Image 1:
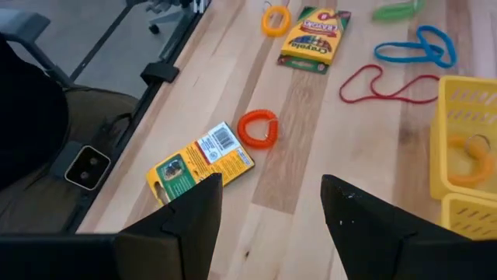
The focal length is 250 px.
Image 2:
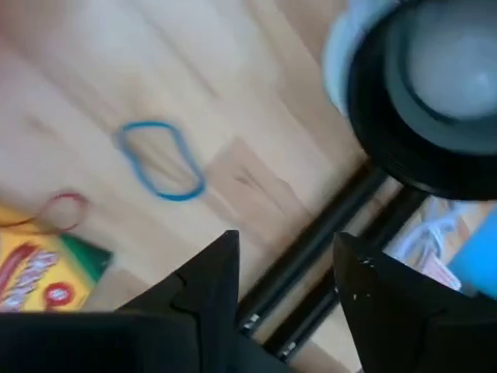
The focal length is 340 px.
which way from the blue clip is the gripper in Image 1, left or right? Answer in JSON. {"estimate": "left"}
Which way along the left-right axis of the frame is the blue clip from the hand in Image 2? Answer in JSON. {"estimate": "left"}
